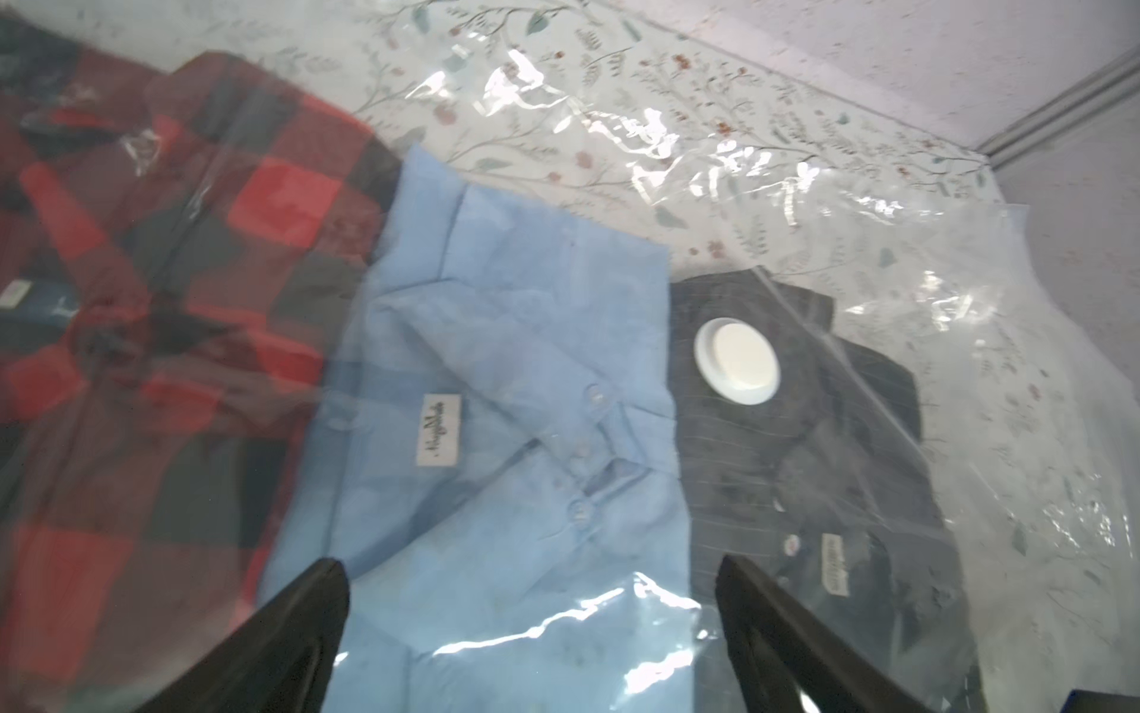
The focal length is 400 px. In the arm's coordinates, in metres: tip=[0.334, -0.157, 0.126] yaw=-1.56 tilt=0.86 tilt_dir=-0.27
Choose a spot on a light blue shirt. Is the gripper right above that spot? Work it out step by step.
Light blue shirt: pixel (516, 560)
Spot straight below the gripper: (479, 543)
Offset right in the picture ≈ 0.018 m
Offset up in the picture ≈ -0.007 m
Picture right, in the arm's axes = (cos(yaw), sin(yaw)) = (cos(-1.56), sin(-1.56)) = (0.011, -1.000)
Picture up, in the arm's axes = (-sin(yaw), cos(yaw)) = (1.000, 0.011)
Move = offset right * picture right + offset up * picture up = 0.018 * (0.011, -1.000) + (-0.007) * (1.000, 0.011) = (-0.007, -0.018) m
Goal = tip + move = (0.334, -0.157) + (-0.007, -0.018) = (0.327, -0.175) m
Distance to move = sqrt((-0.007)^2 + (-0.018)^2) = 0.019 m
Lined up (within 0.02 m)? 0.019 < 0.02, so yes
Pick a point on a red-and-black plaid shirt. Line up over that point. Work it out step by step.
Red-and-black plaid shirt: pixel (196, 194)
Spot straight below the gripper: (479, 543)
Offset right in the picture ≈ -0.143 m
Offset up in the picture ≈ 0.148 m
Picture right, in the arm's axes = (cos(yaw), sin(yaw)) = (cos(-1.56), sin(-1.56)) = (0.011, -1.000)
Picture up, in the arm's axes = (-sin(yaw), cos(yaw)) = (1.000, 0.011)
Move = offset right * picture right + offset up * picture up = -0.143 * (0.011, -1.000) + 0.148 * (1.000, 0.011) = (0.146, 0.145) m
Goal = tip + move = (0.334, -0.157) + (0.146, 0.145) = (0.480, -0.012) m
Distance to move = sqrt(0.146^2 + 0.145^2) = 0.206 m
Lined up to begin with (within 0.02 m)? 0.206 >= 0.02, so no
